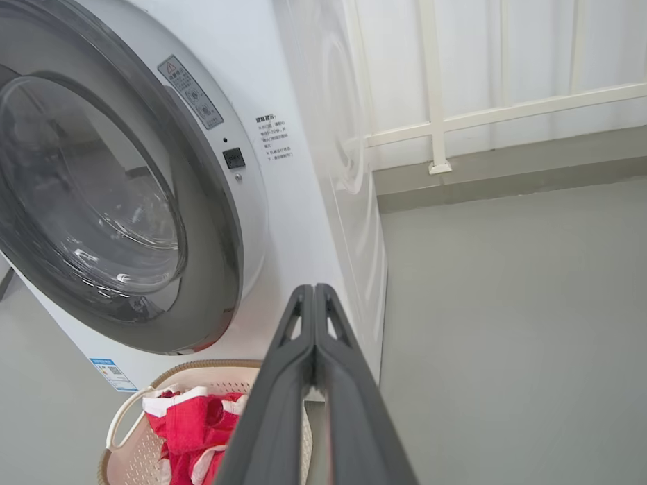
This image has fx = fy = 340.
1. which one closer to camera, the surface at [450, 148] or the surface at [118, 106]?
the surface at [118, 106]
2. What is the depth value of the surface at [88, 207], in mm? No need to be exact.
538 millimeters
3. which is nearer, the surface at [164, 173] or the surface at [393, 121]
the surface at [164, 173]
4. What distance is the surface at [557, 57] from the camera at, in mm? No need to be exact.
1128 millimeters
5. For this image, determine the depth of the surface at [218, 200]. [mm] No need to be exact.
371 millimeters
